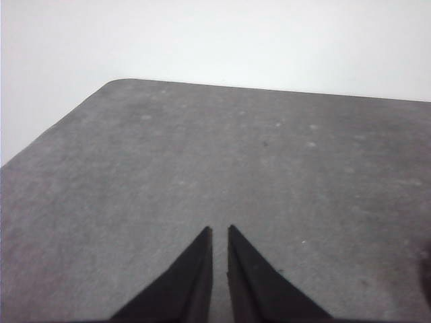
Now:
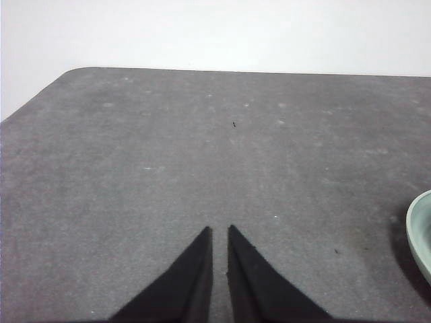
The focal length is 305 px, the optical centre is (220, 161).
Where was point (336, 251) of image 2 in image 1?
[363, 283]
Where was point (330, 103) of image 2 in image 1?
[363, 127]
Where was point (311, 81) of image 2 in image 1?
[344, 104]
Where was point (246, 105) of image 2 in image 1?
[278, 124]
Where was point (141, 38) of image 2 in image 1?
[181, 53]
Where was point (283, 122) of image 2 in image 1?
[314, 145]
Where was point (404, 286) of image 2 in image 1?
out of view
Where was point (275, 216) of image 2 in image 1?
[304, 241]
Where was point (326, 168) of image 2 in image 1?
[357, 196]
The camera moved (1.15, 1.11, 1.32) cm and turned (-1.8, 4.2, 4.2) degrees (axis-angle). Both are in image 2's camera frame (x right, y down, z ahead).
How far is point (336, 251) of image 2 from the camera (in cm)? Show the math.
In image 1: (363, 283)
Lens distortion: small
With the camera's turn undone = (363, 283) rotated by (1.8, -4.2, -4.2) degrees = (343, 259)
Disparity in y = 259 - 251 = 8 px, too small to triangulate
Depth ~ 27.0 cm
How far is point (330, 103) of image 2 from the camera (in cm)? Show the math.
In image 1: (363, 127)
Lens distortion: small
With the camera's turn undone = (363, 127) rotated by (1.8, -4.2, -4.2) degrees = (334, 109)
Disparity in y = 109 - 103 = 6 px, too small to triangulate
Depth ~ 56.5 cm
